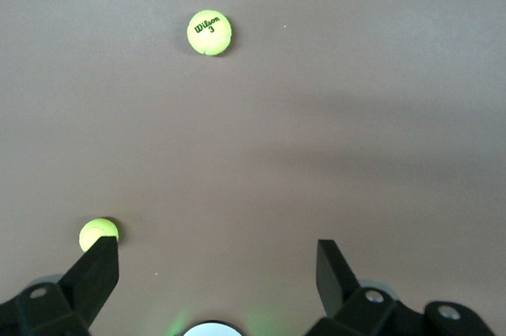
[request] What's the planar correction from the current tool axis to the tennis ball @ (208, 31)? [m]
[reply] left 0.037m, then up 0.181m
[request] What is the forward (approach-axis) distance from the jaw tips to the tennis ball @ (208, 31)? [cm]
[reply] 36.5cm
